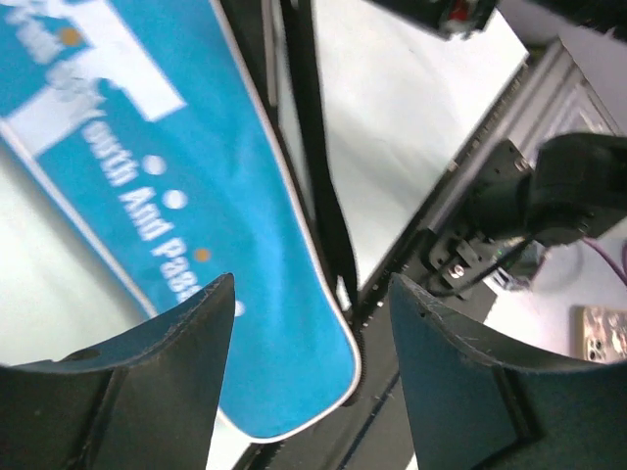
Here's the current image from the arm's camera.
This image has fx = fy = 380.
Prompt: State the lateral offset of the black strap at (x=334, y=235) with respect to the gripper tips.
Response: right 2.0 centimetres

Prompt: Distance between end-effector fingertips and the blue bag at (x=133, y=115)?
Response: 16.9 centimetres

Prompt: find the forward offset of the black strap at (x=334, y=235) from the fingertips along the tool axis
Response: 13.6 centimetres

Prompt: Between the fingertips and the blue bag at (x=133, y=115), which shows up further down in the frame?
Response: the fingertips

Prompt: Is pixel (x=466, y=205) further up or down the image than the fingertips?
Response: up

